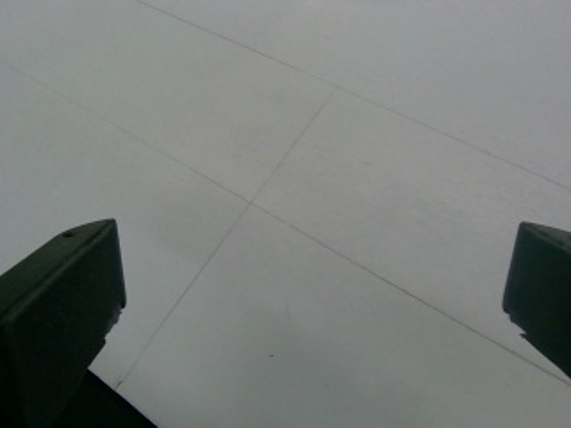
From the camera, how far is the spot at pixel (x=65, y=248)?
A: 2 in
B: 1 in
C: 3 in
C
Could you estimate how far the spot at pixel (x=145, y=330) is from the camera?
A: 7 in
B: 3 in
A
The spot at pixel (x=193, y=145) and the spot at pixel (x=65, y=248): distance?
A: 4 in
B: 6 in
C: 17 in
D: 10 in
B
Tell me the distance from the viewpoint to the spot at pixel (x=211, y=395).
A: 7 in
B: 13 in
A
Find which of the spot at pixel (x=309, y=368) and the spot at pixel (x=238, y=164) lies farther from the camera.
A: the spot at pixel (x=309, y=368)
B: the spot at pixel (x=238, y=164)
B
Check which of the spot at pixel (x=193, y=145) and the spot at pixel (x=370, y=314) is farther from the camera.
A: the spot at pixel (x=193, y=145)
B: the spot at pixel (x=370, y=314)
A
